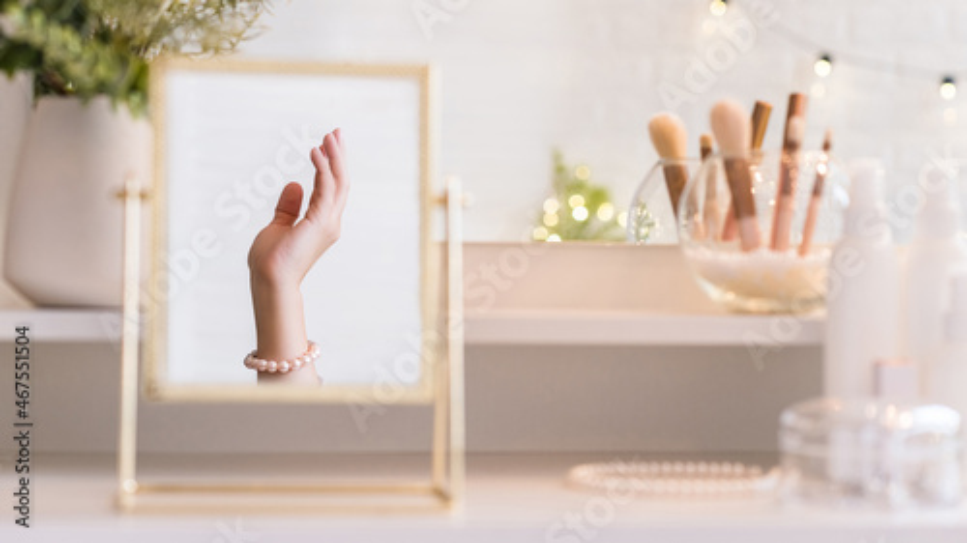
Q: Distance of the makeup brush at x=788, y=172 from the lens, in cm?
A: I'd say 117.7 cm.
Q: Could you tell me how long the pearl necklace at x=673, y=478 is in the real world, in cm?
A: Maybe 13.5 cm.
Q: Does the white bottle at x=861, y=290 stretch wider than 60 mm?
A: No
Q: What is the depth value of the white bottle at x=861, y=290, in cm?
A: About 108.3 cm.
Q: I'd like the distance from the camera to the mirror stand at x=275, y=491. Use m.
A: 1.068 m, roughly.
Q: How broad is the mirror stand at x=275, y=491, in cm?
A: My estimate is 20.9 cm.
